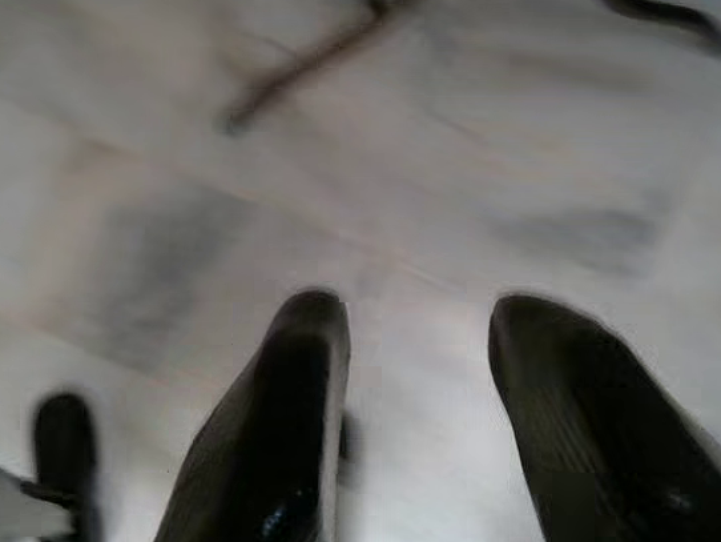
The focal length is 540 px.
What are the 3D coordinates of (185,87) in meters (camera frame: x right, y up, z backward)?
(-0.258, 0.271, -0.785)

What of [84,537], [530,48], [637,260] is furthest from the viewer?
[530,48]

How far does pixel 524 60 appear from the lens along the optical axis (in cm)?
77.2

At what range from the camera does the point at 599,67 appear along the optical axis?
776 millimetres

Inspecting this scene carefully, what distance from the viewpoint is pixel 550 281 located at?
644 mm

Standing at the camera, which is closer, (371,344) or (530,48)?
(371,344)

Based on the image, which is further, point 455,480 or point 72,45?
point 72,45

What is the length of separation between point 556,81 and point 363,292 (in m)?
0.419

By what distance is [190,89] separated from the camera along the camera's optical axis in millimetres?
783

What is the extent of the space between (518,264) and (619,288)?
12.2cm

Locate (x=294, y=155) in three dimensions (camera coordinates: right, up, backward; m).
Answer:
(-0.088, 0.155, -0.720)

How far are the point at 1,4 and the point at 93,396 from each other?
639mm

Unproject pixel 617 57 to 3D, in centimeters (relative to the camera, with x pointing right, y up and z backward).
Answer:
(36.7, 30.4, -77.9)

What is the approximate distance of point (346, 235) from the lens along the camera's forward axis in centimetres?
66.0

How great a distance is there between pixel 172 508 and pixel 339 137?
2.242ft

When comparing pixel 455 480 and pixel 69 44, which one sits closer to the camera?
pixel 455 480

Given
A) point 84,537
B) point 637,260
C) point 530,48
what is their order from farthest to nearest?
point 530,48
point 637,260
point 84,537

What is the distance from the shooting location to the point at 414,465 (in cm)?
61.6

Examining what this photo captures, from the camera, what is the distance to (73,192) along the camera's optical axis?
77.0 cm

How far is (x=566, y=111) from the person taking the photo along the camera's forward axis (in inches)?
29.76

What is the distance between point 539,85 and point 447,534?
0.599 metres

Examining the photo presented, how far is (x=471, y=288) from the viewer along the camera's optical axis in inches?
25.25

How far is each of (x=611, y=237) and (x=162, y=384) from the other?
578 millimetres
